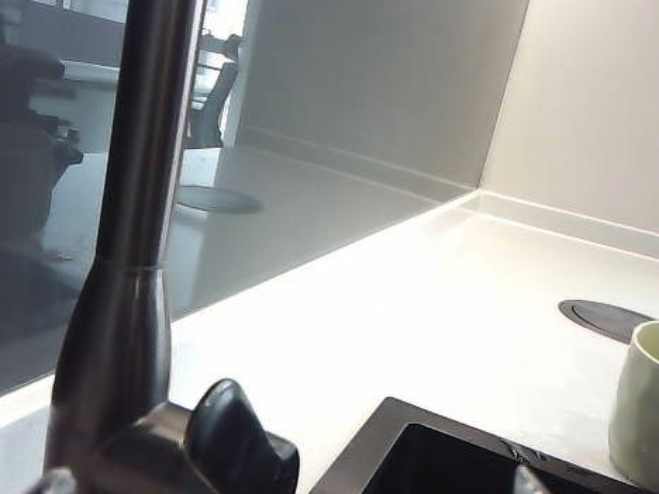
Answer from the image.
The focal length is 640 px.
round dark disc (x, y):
(607, 317)
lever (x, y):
(228, 470)
